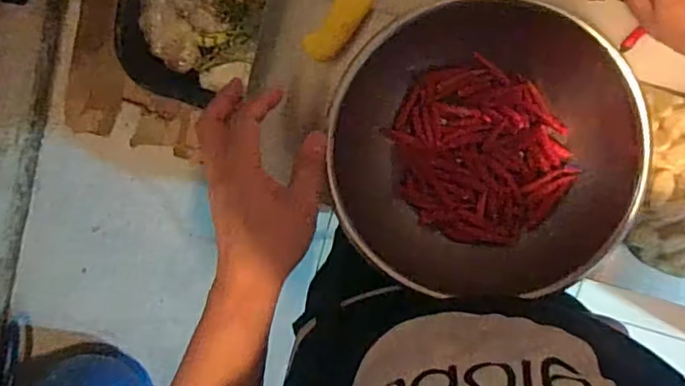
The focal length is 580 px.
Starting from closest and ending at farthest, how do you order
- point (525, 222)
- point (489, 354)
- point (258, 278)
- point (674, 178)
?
point (489, 354) → point (258, 278) → point (674, 178) → point (525, 222)

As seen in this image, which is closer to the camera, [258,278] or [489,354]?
[489,354]

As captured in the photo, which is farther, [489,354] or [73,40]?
[73,40]

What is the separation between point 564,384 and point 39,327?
1.466 metres

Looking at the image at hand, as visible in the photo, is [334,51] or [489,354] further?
[334,51]

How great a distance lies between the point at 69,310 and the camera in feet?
4.890

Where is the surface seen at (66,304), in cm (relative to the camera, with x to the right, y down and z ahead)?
(-68.7, 27.6, 148.6)

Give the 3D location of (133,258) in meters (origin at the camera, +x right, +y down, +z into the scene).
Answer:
(-0.527, 0.163, 1.503)

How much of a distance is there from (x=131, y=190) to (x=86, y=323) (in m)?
0.362

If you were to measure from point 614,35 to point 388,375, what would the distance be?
358mm

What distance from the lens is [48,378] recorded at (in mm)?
1485

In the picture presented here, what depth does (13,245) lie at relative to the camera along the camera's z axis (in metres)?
1.439

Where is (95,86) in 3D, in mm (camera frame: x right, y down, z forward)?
(-576, -252, 1363)

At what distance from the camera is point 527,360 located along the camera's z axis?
337 millimetres

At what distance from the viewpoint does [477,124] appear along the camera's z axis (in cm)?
53.4

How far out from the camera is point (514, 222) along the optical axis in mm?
540

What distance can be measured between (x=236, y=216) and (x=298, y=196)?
0.046m

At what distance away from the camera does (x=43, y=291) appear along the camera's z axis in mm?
1471

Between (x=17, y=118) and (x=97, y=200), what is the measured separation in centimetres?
26.5

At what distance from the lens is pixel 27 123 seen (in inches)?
52.59

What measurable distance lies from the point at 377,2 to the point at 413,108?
0.336 feet

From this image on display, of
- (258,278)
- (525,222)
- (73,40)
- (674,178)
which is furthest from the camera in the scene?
(73,40)

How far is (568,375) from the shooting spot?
32.9 cm
